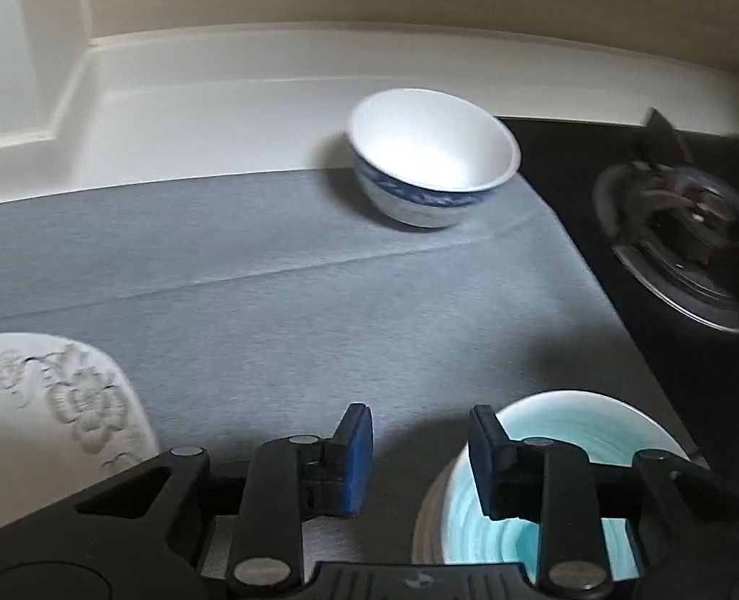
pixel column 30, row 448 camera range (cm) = 21
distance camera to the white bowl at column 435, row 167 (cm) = 39
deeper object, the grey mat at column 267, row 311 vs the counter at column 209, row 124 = counter
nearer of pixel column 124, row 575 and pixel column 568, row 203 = pixel column 124, row 575
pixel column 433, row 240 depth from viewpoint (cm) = 36
